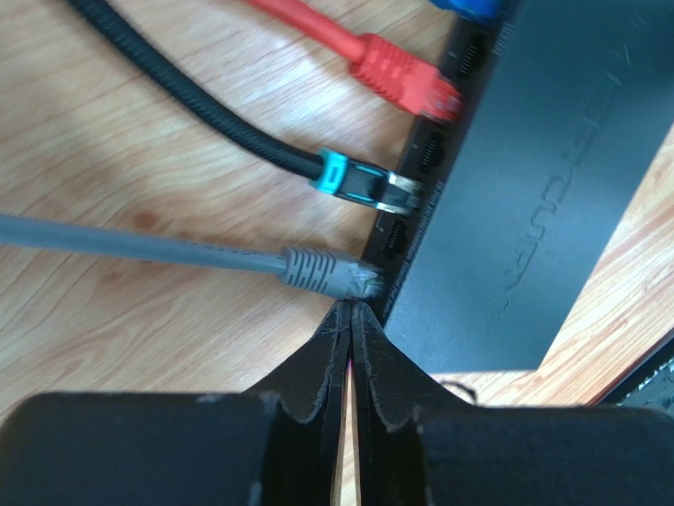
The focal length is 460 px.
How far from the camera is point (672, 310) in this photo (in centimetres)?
31.2

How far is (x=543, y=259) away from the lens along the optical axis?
6.52 inches

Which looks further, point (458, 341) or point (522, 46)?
point (458, 341)

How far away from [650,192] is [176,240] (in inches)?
9.24

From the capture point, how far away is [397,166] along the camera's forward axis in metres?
0.150

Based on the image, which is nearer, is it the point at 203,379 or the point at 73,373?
the point at 73,373

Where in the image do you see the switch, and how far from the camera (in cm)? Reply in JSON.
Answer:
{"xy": [551, 179], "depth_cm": 15.2}

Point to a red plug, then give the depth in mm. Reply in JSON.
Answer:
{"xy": [403, 85], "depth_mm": 122}

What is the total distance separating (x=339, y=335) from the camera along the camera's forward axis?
0.111 metres

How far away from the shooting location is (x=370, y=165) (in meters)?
0.135

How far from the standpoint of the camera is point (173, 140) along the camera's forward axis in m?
0.116

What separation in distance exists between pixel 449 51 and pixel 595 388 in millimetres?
272

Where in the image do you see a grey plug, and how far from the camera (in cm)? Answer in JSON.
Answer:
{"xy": [329, 274], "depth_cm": 14.1}

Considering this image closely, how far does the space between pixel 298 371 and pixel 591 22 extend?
13.2cm

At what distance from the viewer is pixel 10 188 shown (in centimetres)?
10.5

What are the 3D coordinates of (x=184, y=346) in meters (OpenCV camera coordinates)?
(-0.048, 0.029, 0.144)

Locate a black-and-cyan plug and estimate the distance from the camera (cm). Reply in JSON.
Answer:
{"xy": [357, 181], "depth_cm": 13.4}

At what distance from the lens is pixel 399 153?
0.489ft

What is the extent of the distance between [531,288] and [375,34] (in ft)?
0.345

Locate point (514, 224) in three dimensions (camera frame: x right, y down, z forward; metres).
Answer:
(0.060, -0.010, 0.152)

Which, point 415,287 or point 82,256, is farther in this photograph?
point 415,287
